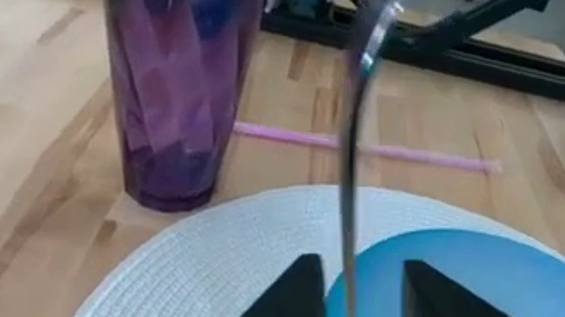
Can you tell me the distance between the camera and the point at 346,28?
0.603 m

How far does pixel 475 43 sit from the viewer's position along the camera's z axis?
63.9 centimetres

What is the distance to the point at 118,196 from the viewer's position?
357mm

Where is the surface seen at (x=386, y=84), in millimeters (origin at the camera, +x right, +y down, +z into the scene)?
(105, -74, 555)

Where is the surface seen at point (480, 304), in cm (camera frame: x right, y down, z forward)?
(3.0, 2.2, 8.2)

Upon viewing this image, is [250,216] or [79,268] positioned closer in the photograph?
[79,268]

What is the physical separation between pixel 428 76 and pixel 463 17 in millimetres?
68

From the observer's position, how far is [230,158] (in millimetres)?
411

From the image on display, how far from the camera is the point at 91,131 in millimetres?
407

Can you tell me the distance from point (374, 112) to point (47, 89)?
0.272 meters

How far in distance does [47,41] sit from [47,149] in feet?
0.517

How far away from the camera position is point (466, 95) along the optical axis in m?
0.572

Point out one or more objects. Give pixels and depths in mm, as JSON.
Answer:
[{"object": "purple tumbler", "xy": [178, 60], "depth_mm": 283}]

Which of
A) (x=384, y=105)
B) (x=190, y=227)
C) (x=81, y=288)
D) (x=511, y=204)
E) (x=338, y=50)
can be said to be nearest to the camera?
(x=81, y=288)

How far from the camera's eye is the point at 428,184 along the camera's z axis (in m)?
0.429

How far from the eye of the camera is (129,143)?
12.93 inches

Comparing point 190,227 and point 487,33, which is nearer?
point 190,227

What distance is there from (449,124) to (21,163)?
1.173 feet
